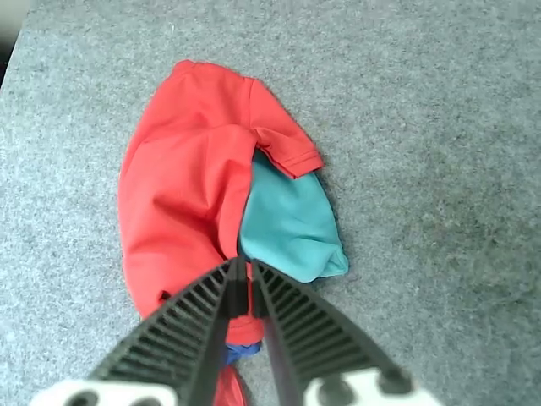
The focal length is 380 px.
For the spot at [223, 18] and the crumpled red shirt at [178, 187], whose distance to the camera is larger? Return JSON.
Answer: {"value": "spot at [223, 18]"}
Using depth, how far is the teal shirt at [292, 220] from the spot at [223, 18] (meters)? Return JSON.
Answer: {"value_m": 0.239}
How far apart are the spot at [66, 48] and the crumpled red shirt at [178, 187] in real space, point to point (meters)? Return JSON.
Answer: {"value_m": 0.285}
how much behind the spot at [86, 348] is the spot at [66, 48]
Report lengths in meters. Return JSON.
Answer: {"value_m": 0.088}
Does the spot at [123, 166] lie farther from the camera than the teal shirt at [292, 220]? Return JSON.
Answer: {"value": true}
